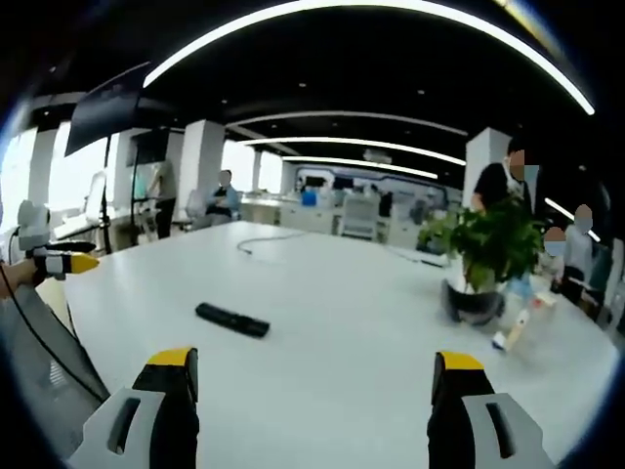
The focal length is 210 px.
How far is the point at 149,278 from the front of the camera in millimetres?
424

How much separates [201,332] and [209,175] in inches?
166.04

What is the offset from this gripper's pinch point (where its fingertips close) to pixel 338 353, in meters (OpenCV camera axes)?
(0.028, 0.104, 0.172)

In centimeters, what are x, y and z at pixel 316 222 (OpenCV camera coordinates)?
(4.8, -41.6, 280.9)

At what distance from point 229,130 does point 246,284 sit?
16.949ft

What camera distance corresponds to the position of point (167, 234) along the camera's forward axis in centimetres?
217.3

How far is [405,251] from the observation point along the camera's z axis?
101.2cm

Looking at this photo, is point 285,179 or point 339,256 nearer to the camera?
point 339,256

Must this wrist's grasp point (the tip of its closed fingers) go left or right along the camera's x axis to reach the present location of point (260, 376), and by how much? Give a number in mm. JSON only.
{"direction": "left", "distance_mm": 83}

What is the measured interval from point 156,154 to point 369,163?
505.9 centimetres

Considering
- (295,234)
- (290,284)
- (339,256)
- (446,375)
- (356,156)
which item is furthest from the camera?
(356,156)

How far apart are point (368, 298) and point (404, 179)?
18.251 feet

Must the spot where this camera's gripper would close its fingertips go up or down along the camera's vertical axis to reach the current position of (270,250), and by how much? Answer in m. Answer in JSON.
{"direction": "up", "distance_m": 0.063}

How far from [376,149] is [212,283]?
18.804ft

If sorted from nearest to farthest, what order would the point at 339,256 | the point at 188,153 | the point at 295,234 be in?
the point at 339,256 < the point at 295,234 < the point at 188,153

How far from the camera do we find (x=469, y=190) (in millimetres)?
2628

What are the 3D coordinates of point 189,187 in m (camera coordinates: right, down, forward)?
(-2.440, -1.298, 3.414)

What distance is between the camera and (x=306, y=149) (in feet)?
17.559

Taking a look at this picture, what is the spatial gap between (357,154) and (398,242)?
3627 millimetres

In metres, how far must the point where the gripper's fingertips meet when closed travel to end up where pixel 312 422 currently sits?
0.146

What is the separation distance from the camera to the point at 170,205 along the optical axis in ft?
6.972

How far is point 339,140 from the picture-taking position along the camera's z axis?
180.44 inches

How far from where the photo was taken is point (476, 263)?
0.395m

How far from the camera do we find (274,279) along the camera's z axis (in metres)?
0.540

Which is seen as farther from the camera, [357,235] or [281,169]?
[281,169]

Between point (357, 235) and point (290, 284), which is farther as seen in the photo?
point (357, 235)

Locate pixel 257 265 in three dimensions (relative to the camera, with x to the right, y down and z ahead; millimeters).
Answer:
(-174, 39, 626)
